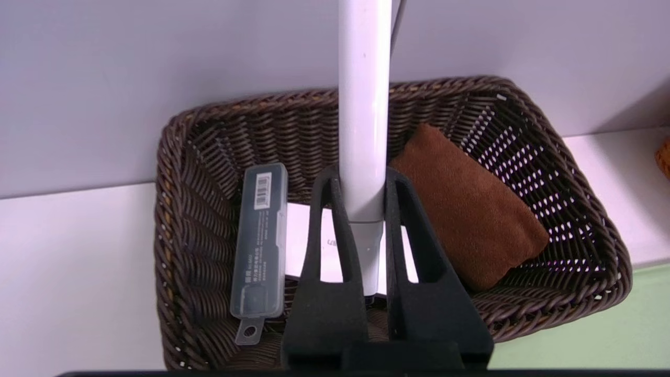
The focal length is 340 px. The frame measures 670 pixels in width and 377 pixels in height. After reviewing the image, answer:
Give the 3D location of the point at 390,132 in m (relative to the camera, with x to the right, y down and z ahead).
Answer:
(0.053, -0.048, 0.303)

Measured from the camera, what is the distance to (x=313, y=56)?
24.3 centimetres

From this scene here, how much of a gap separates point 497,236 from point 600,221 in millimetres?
66

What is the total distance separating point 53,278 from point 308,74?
26.9 centimetres

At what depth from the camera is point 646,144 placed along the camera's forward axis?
0.413 m

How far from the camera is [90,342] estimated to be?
25.7cm

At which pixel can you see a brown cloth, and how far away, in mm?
(466, 209), 256 mm

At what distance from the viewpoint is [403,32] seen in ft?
0.787

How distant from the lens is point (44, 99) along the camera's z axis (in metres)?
0.231

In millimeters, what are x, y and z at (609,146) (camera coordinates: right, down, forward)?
(337, -48, 406)

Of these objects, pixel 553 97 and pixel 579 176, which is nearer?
pixel 579 176

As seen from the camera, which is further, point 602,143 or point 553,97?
point 602,143

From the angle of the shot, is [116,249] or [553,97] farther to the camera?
[553,97]

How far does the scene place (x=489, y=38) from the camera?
258 millimetres

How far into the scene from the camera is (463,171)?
0.858ft

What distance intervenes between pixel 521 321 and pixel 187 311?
19.0 centimetres

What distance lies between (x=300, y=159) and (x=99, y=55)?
16.1cm

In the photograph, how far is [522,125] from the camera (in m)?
0.280

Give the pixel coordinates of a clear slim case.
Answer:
(260, 240)
